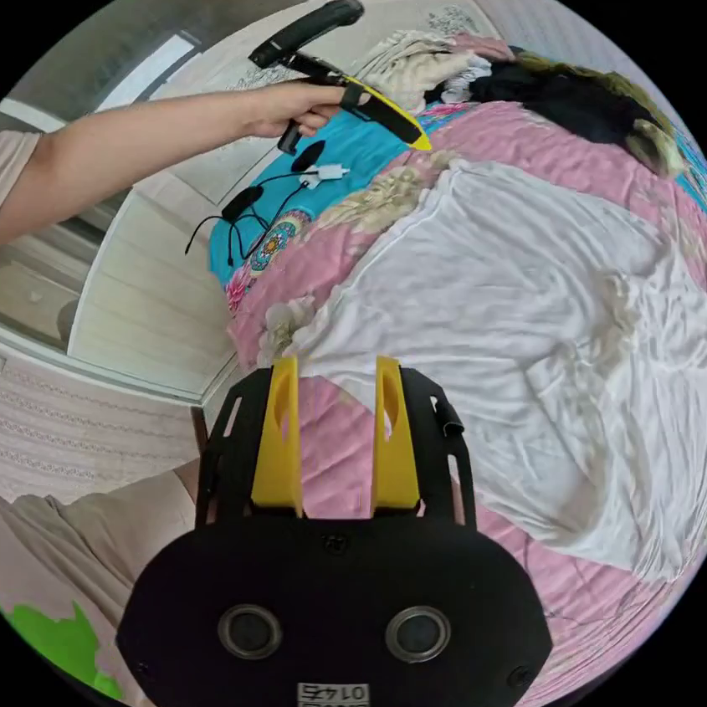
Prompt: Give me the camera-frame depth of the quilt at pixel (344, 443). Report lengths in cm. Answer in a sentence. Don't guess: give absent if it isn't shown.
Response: The depth at the quilt at pixel (344, 443) is 23 centimetres.

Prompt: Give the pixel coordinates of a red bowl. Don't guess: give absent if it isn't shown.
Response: absent

